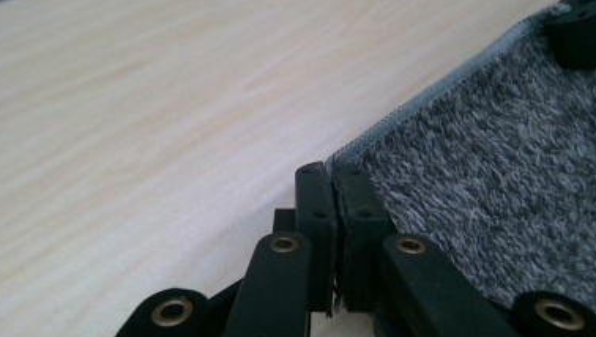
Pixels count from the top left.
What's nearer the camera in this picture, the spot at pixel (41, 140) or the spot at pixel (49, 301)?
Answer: spot at pixel (49, 301)
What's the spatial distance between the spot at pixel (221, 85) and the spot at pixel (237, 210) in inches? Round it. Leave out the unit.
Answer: 3
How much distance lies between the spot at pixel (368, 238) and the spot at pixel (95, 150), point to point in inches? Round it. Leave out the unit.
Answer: 6
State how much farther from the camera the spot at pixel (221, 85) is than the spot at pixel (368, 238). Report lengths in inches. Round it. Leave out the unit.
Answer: 5
